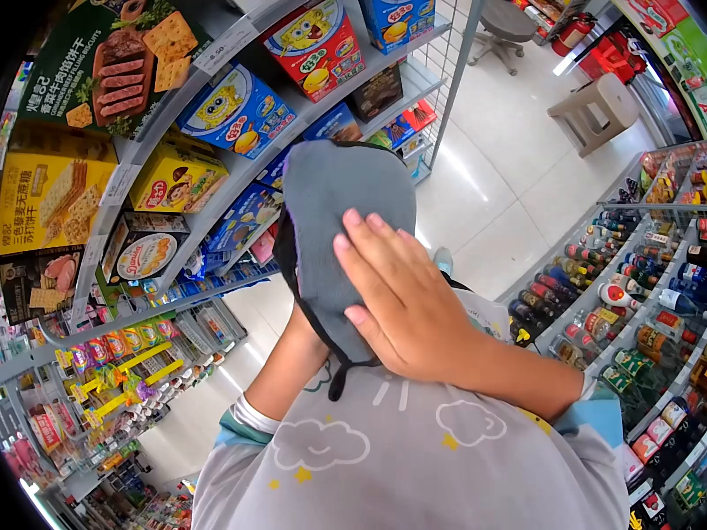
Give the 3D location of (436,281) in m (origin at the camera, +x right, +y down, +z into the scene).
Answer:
(0.074, 0.014, 0.233)

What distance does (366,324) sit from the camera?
0.23 meters

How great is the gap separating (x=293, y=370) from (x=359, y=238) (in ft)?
0.56

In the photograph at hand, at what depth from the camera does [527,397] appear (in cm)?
22.4

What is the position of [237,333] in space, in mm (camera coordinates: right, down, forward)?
(-739, 425, 1563)

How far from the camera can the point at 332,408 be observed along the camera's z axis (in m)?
0.25

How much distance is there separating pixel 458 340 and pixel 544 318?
115.5 cm

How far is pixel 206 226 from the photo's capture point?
393 mm

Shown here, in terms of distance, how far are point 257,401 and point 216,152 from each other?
0.37 m

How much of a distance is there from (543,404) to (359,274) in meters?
0.26

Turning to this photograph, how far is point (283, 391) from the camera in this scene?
11.22 inches

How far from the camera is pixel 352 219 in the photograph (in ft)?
0.68

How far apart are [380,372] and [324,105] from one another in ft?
1.16

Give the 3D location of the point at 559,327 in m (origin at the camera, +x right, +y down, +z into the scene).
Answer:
(0.864, 0.266, 0.879)

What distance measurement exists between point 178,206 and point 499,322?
0.58m

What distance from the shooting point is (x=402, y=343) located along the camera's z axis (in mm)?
218

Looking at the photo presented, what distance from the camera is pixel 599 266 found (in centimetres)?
101.7

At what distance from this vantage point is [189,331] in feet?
4.27
